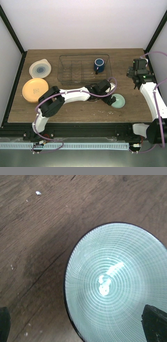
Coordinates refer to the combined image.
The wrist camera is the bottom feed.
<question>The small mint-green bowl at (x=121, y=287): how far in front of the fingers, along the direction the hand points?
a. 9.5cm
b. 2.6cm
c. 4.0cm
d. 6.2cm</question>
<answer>d</answer>
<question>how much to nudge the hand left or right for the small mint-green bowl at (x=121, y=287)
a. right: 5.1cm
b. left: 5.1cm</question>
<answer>a</answer>
